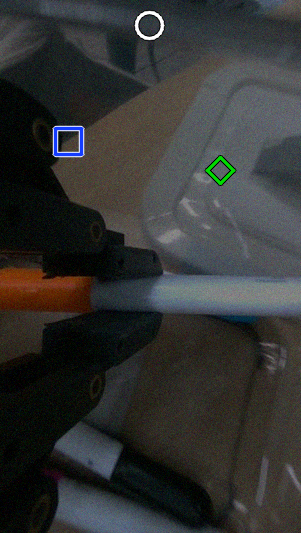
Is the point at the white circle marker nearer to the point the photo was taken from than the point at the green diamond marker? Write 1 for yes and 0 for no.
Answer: 0
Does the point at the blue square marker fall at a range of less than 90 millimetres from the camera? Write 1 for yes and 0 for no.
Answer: 0
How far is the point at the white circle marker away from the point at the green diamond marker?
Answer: 161 millimetres.
